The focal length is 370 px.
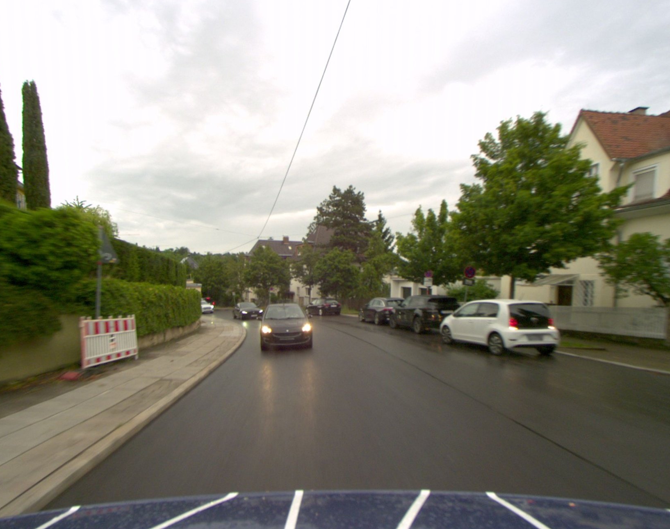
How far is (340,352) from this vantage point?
1135 cm

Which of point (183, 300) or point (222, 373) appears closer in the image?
point (222, 373)

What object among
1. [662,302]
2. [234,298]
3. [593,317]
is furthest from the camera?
[234,298]

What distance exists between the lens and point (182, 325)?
45.7ft

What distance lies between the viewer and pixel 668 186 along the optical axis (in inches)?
625

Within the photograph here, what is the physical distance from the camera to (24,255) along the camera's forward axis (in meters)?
5.77

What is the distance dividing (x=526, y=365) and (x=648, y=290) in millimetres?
7760

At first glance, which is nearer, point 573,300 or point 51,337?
point 51,337

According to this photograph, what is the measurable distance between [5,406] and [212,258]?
5997cm

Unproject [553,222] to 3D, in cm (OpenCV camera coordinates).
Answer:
(668, -122, 1251)

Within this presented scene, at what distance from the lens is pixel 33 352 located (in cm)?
613

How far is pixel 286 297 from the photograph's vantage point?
6043 cm

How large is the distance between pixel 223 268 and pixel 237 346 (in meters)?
51.1

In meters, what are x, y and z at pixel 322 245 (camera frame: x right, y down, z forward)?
(-1.92, -2.24, 47.50)

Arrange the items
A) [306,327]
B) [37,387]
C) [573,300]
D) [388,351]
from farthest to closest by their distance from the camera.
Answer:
[573,300] > [306,327] > [388,351] > [37,387]

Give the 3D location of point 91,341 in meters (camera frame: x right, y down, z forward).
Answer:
(-4.86, 1.52, 6.87)

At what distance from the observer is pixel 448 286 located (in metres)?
21.8

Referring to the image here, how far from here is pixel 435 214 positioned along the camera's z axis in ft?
67.9

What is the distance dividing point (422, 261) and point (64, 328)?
1691 centimetres

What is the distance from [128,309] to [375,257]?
34031 millimetres

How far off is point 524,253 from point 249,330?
13978 millimetres

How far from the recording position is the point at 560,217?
1265cm

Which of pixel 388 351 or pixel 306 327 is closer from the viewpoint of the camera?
pixel 388 351
